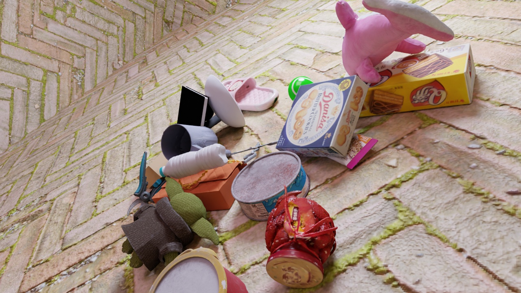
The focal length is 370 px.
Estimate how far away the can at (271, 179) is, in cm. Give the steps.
Opposite edges: (234, 199), (300, 158)
Actual span ≈ 13.2 cm
Span in the image = √((300 - 234)² + (199 - 158)²) = 78 px
Distance from the camera = focal length · actual span / span in the image = 370 · 13.2 / 78 = 62.6 cm
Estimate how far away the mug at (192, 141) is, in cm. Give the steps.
Opposite edges: (161, 150), (215, 133)
Actual span ≈ 12.4 cm
Span in the image = √((215 - 161)² + (150 - 133)²) = 57 px
Distance from the camera = focal length · actual span / span in the image = 370 · 12.4 / 57 = 80.5 cm
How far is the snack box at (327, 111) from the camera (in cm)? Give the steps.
Opposite edges: (336, 78), (310, 156)
Actual span ≈ 15.1 cm
Span in the image = √((336 - 310)² + (156 - 78)²) = 82 px
Distance from the camera = focal length · actual span / span in the image = 370 · 15.1 / 82 = 68.1 cm
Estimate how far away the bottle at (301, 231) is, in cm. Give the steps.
Opposite edges: (300, 191), (300, 287)
Actual span ≈ 12.4 cm
Span in the image = 287 - 191 = 96 px
Distance from the camera = focal length · actual span / span in the image = 370 · 12.4 / 96 = 47.8 cm
